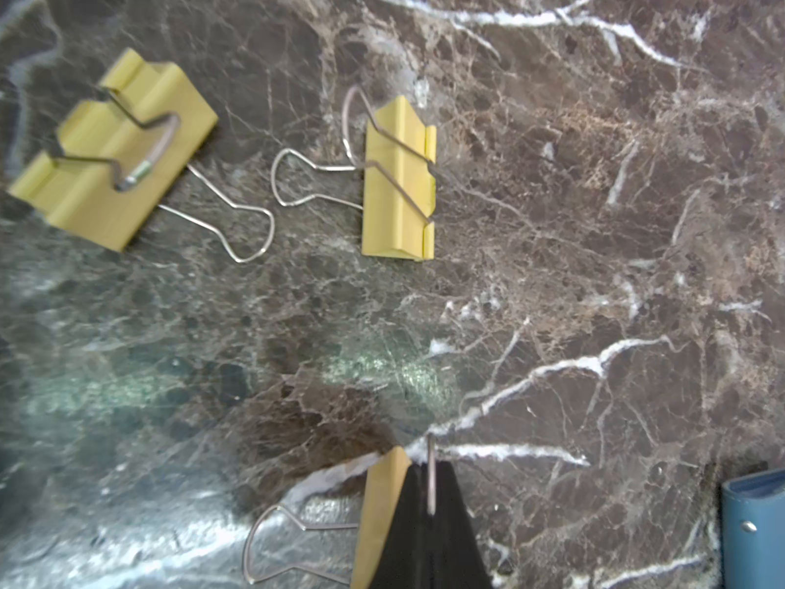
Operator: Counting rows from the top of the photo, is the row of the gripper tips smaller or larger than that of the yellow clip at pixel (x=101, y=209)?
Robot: larger
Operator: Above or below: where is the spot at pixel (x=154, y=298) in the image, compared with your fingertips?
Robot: above
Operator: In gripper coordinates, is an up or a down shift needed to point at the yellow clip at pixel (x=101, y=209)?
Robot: up
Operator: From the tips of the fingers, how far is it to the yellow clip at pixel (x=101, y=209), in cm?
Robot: approximately 11.4 cm
